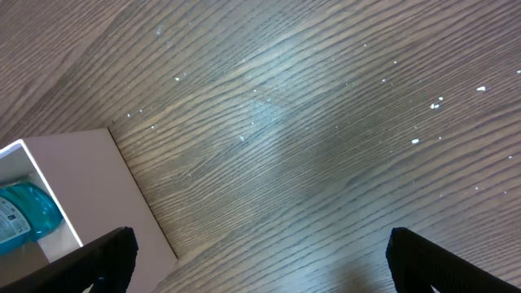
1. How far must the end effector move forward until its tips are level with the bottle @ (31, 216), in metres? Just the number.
0.178
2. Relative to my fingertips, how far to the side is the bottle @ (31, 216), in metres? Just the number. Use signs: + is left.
0.275
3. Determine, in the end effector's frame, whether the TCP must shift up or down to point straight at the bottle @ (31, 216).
down
